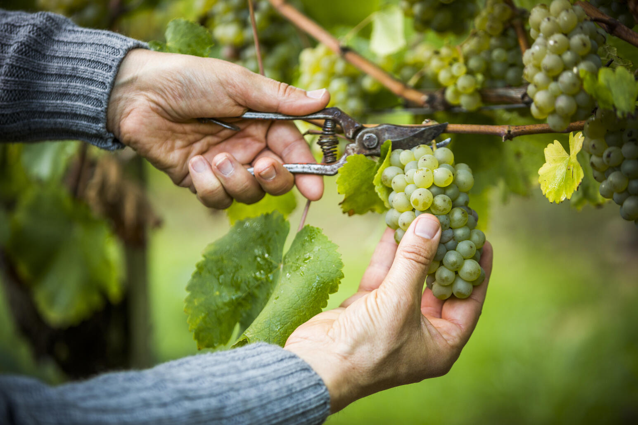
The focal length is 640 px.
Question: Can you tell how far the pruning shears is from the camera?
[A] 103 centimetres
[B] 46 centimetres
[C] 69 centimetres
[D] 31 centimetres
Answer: B

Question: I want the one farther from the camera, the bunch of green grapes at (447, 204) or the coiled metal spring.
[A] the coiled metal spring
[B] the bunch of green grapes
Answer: A

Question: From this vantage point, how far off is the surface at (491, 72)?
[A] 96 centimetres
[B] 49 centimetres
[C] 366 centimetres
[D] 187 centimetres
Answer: B

